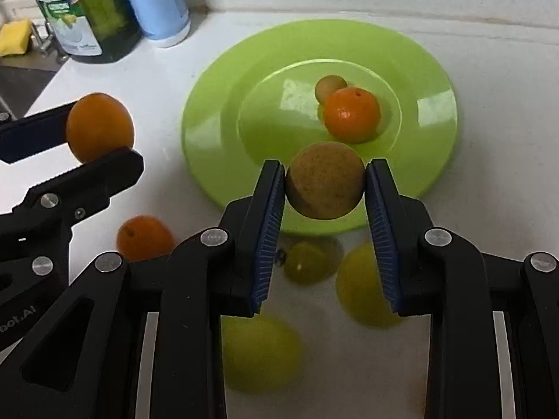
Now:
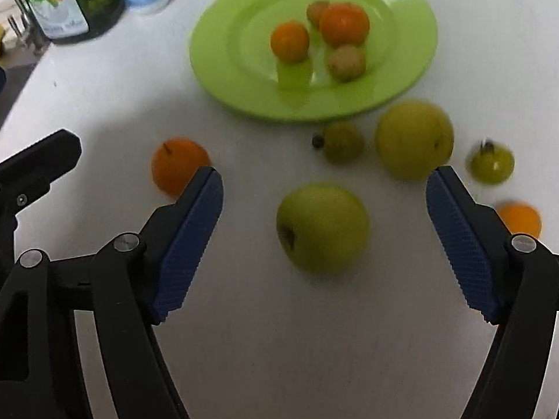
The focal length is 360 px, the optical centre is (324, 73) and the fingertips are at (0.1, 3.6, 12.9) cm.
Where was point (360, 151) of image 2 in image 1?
[325, 276]
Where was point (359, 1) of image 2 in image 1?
[379, 78]
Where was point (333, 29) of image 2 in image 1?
[334, 121]
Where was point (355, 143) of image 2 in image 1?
[320, 267]
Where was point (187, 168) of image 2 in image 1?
[156, 246]
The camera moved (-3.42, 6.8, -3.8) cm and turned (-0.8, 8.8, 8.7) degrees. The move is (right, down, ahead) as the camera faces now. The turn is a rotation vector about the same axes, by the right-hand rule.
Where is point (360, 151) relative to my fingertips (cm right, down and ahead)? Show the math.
In image 1: (325, 276)
Lens distortion: too large to triangulate
Estimated depth ~ 22.8 cm
Right of the camera = (x - centre x) * depth / focal length = (360 - 324) * 22.8 / 360 = 2.3 cm
Down from the camera = (y - centre y) * depth / focal length = (151 - 73) * 22.8 / 360 = 4.9 cm
From the fingertips = (right, down, depth) - fingertips = (2.3, 4.9, 22.8) - (0.1, 3.6, 12.9) = (2.2, 1.3, 9.9) cm
Between the fingers? no
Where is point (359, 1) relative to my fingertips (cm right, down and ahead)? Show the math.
In image 1: (379, 78)
Lens distortion: small
Without the rotation = (379, 78) rotated by (0.8, -8.8, -8.7) degrees = (323, 69)
Disparity in y = 69 - 1 = 68 px
Pixels from centre = 69 - 73 = -4 px
Depth = (focal length * move down - pixels from centre * move ahead) / disparity = (360 * 6.8 - (-4) * (-3.8)) / 68 = (2448 - 15.2) / 68 = 2432.8 / 68 = 35.8 cm
Right of the camera ~ 3.6 cm
Down from the camera ~ -7.3 cm
From the fingertips = (right, down, depth) - fingertips = (3.6, -7.3, 35.8) - (0.1, 3.6, 12.9) = (3.5, -10.9, 22.9) cm
Between the fingers? no
